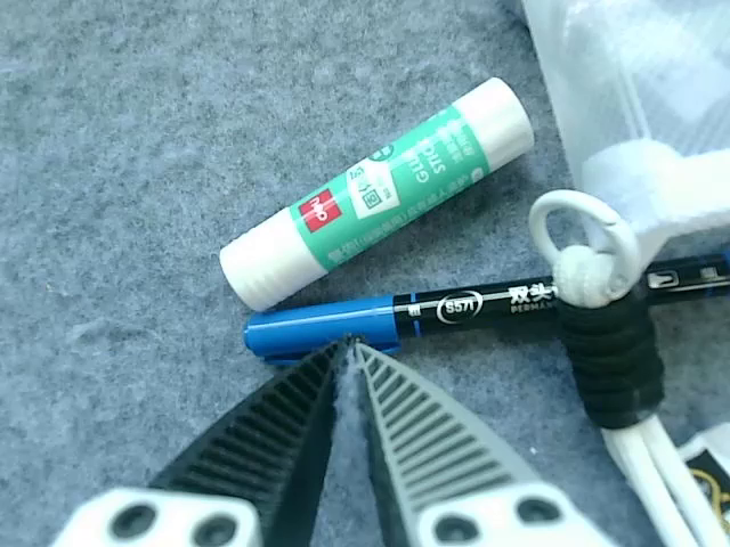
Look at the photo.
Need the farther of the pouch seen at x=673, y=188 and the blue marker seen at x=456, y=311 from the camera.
blue marker
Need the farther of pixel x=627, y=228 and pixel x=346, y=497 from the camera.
pixel x=346, y=497
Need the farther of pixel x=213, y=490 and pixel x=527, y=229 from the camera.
pixel x=527, y=229
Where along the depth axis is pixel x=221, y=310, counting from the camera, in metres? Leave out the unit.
0.147
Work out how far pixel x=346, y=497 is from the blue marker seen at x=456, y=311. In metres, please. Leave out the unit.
0.057
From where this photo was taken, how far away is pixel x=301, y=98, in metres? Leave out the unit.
0.148
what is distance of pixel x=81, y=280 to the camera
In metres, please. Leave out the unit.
0.157
